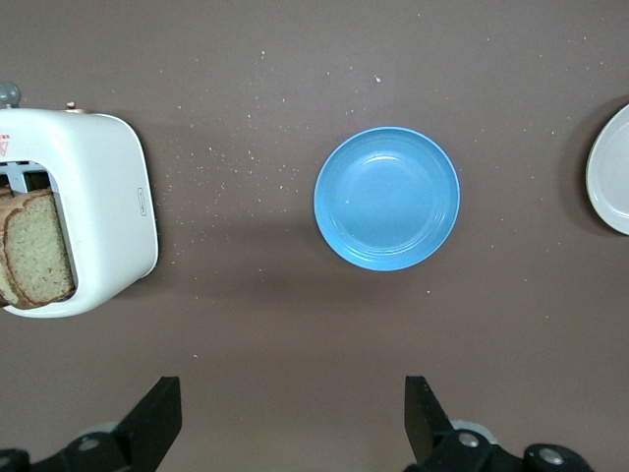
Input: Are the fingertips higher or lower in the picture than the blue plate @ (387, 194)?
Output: lower
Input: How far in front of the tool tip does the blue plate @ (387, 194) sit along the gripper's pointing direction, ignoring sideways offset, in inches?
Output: 14.9
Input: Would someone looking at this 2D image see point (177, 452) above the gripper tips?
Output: no
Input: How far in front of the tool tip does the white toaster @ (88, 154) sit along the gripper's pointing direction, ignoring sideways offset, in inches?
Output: 9.7
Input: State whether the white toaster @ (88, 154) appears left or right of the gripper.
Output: left
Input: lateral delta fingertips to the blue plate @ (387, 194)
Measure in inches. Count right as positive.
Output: 4.2
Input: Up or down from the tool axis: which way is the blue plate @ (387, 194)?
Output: up
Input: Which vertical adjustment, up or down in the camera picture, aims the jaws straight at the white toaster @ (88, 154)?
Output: up
